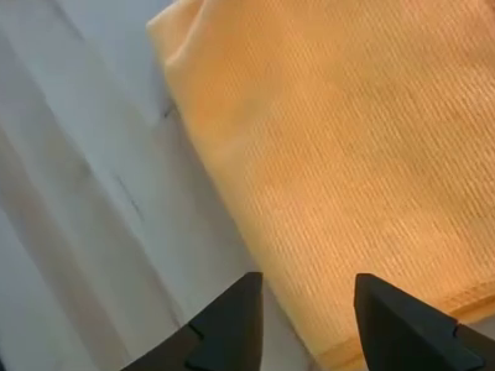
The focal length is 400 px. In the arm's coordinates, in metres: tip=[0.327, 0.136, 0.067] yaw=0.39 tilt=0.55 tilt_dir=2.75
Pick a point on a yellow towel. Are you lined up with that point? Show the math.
Yellow towel: pixel (436, 147)
Where the gripper would land: (366, 268)
Gap right in the image ≈ 0.026 m
Gap up in the image ≈ 0.049 m
Image right, in the arm's axes = (cos(yaw), sin(yaw)) = (cos(0.39), sin(0.39)) = (0.925, 0.380)
Image up, in the arm's axes = (-sin(yaw), cos(yaw)) = (-0.380, 0.925)
Move = gap right × image right + gap up × image up = 0.026 × (0.925, 0.380) + 0.049 × (-0.380, 0.925) = (0.005, 0.055) m
New position = tip + move = (0.327, 0.136) + (0.005, 0.055) = (0.332, 0.191) m
Length of the move = √(0.005² + 0.055²) = 0.055 m
Lined up (within 0.02 m)? 0.055 ≥ 0.02, so no
